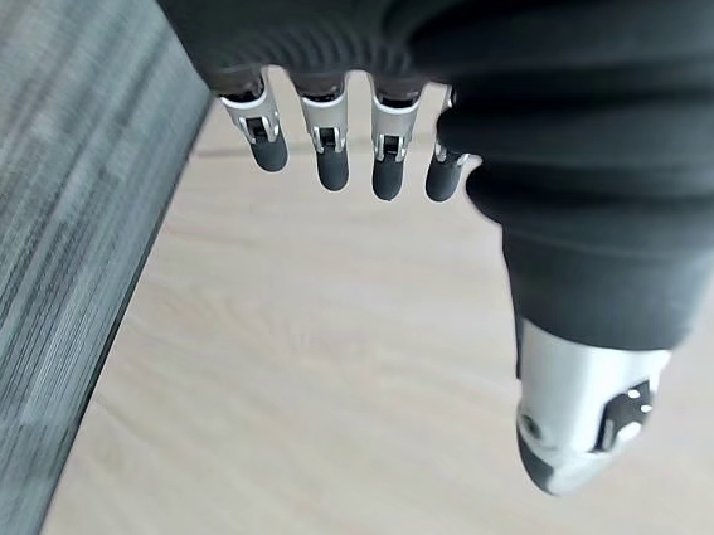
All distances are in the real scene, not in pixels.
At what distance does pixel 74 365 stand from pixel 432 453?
57.6 centimetres

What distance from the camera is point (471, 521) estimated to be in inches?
10.55

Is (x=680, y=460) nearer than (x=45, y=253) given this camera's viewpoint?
Yes

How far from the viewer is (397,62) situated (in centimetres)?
7.0

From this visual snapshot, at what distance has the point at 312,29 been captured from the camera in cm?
7.0

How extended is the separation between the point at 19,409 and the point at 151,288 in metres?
0.241

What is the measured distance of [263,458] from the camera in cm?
38.7

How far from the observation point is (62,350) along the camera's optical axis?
1.927 feet

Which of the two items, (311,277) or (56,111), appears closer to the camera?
(311,277)

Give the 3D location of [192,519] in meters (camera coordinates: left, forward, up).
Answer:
(0.180, 0.414, -0.275)

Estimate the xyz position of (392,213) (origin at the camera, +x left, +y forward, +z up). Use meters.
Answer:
(-0.037, 0.411, 0.055)

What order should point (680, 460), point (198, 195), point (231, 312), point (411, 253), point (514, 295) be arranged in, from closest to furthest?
1. point (514, 295)
2. point (680, 460)
3. point (411, 253)
4. point (231, 312)
5. point (198, 195)

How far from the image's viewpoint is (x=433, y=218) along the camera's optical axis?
0.381 metres

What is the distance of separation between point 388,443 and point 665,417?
192mm

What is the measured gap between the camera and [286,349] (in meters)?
0.422

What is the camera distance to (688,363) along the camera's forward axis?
237 mm

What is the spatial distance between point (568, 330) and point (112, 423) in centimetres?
66.9

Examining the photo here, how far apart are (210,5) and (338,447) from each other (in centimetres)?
34.5

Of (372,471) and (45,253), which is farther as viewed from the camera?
(45,253)

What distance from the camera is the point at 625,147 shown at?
0.047 m

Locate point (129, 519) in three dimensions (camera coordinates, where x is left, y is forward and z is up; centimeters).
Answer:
(28.3, 47.2, -31.4)

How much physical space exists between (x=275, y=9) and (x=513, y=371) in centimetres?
28.4

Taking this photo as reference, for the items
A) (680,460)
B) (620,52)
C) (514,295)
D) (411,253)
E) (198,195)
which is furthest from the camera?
(198,195)
